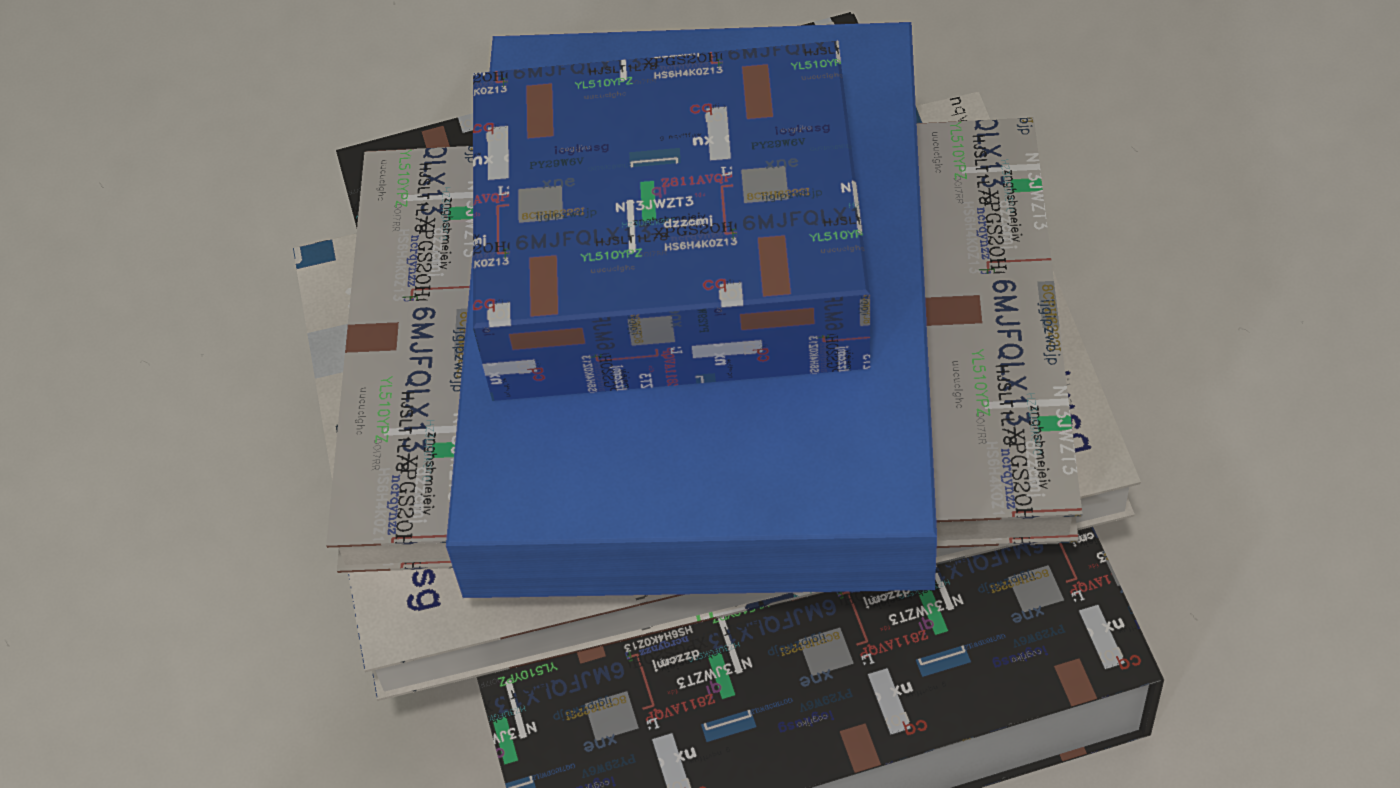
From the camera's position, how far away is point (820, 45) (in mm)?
520

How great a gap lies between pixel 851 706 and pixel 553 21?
26.9 cm

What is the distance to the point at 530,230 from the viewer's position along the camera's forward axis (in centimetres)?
49.5

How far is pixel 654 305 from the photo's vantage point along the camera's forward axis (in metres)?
0.481

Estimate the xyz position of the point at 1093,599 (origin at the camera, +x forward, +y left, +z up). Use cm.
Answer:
(53.0, -9.4, -4.9)

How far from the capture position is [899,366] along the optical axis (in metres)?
0.505

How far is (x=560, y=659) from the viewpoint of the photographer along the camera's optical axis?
531mm

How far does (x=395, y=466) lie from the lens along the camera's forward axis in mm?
529

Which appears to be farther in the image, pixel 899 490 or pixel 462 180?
pixel 462 180

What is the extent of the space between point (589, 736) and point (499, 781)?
1.63 inches

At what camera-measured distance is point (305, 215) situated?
654mm

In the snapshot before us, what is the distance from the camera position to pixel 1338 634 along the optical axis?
1.823ft

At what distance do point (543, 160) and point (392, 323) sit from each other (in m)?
0.072

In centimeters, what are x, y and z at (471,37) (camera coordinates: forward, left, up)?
(68.9, 7.1, 11.1)

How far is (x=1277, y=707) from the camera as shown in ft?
1.791

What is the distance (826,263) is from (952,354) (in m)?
0.065

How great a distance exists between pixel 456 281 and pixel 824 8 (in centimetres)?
18.6

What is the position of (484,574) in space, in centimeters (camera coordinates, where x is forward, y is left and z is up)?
(49.8, 4.9, -4.1)

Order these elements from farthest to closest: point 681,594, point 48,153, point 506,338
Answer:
point 48,153 > point 681,594 > point 506,338

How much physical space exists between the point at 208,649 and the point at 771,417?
17.4 cm

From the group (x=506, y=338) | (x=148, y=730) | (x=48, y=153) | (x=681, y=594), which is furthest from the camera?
(x=48, y=153)

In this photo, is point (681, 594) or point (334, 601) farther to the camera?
point (334, 601)

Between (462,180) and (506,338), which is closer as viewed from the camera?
(506,338)
